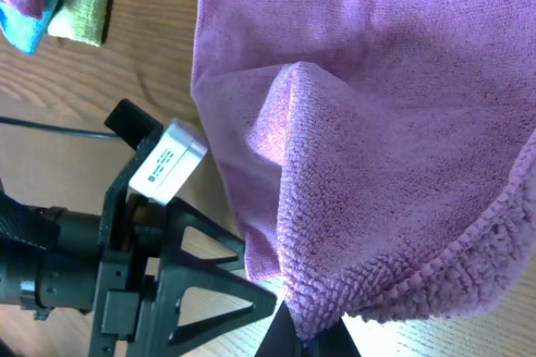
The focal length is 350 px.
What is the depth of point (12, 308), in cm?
52.8
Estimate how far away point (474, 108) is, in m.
0.189
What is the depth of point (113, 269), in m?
0.178
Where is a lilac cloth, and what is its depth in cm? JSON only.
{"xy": [394, 109], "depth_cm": 20.6}
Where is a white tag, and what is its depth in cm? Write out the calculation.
Position in the image: (169, 164)
Edges: (147, 196), (192, 131)
Apparent size = √((192 - 147)² + (196 - 131)²) = 79 px
Actual size ≈ 4.4 cm
Distance = focal length · actual size / apparent size = 350 · 4.4 / 79 = 19.5 cm
